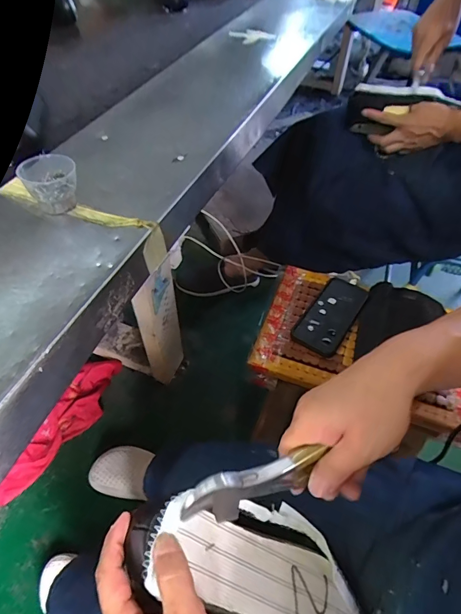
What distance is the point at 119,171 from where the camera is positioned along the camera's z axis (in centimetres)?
55.1

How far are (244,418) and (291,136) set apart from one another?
2.536 ft

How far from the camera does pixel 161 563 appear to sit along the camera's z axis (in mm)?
281

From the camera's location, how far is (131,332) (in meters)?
1.128

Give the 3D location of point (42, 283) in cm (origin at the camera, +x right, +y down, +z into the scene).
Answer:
(-19.8, -2.5, 41.2)

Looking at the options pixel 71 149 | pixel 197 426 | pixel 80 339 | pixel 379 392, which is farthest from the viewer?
pixel 197 426

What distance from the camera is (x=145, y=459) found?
956 mm

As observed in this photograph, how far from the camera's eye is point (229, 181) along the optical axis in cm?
167.1

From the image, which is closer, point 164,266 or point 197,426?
point 164,266

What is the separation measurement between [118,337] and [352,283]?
2.233ft

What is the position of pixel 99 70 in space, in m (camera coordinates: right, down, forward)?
(-0.278, -0.503, 0.832)

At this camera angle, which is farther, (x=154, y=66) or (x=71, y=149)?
(x=154, y=66)

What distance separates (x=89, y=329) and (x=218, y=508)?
0.215 metres

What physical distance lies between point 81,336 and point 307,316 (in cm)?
40.5

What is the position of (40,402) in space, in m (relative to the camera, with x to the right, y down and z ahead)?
(-0.174, 0.088, 0.357)

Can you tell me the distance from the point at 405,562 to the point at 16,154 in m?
0.726

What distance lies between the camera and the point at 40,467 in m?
0.977

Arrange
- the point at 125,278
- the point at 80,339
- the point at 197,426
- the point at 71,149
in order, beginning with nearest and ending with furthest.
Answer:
the point at 80,339 < the point at 125,278 < the point at 71,149 < the point at 197,426

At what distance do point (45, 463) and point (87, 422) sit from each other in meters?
0.135

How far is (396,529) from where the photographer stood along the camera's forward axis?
39.9 cm

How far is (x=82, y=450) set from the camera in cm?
102.1

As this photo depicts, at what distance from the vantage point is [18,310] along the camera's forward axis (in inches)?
15.41

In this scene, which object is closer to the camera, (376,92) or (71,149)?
(71,149)
